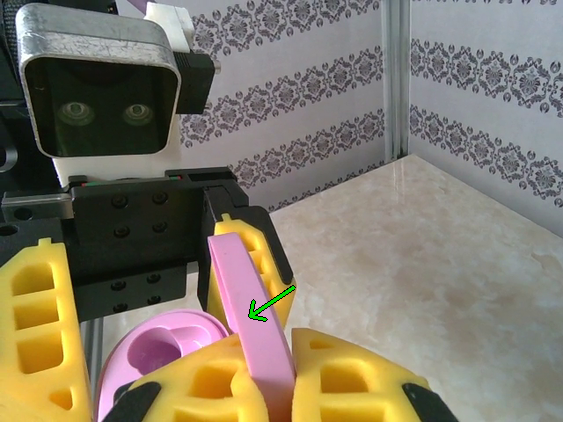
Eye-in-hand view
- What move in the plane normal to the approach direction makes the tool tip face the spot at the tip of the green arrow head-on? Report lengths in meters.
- 0.007 meters to the left, 0.022 meters up
